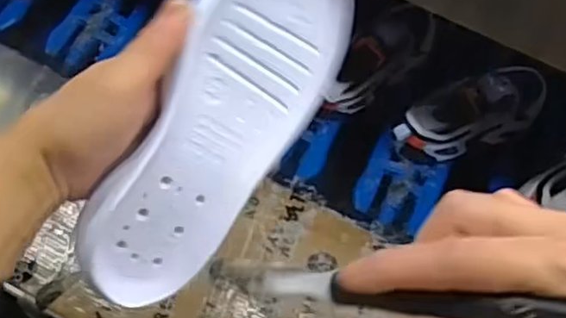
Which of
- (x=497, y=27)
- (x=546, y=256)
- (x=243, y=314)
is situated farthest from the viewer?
(x=497, y=27)

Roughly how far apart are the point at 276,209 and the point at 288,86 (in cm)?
33.4

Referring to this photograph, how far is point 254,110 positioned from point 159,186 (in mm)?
69

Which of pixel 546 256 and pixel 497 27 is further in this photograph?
pixel 497 27

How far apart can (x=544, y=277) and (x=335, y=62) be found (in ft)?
0.567

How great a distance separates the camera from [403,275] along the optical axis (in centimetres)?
26.5

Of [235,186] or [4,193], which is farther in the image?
[235,186]

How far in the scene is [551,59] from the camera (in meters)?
0.733

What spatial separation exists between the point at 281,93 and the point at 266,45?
31mm

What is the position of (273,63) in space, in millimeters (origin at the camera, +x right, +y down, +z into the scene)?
(-5, -54, 370)

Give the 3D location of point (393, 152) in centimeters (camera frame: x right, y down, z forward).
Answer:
(12.5, -0.7, 77.4)

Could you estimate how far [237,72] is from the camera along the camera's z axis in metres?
0.366

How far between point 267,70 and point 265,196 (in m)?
0.342

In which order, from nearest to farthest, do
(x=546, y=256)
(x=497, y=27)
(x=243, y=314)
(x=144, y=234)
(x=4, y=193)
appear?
(x=546, y=256)
(x=4, y=193)
(x=144, y=234)
(x=243, y=314)
(x=497, y=27)

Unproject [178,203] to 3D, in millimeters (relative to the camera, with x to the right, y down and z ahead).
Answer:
(-61, 26, 382)

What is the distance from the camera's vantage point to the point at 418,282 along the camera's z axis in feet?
0.861

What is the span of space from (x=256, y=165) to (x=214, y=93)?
0.050 meters

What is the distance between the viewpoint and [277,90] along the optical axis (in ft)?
1.242

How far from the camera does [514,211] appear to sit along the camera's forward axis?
27.2cm

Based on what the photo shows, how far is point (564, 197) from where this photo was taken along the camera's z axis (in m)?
0.696

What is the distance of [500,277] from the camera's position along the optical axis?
0.252 m

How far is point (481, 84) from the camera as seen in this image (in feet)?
2.318

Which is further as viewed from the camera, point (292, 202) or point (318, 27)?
point (292, 202)
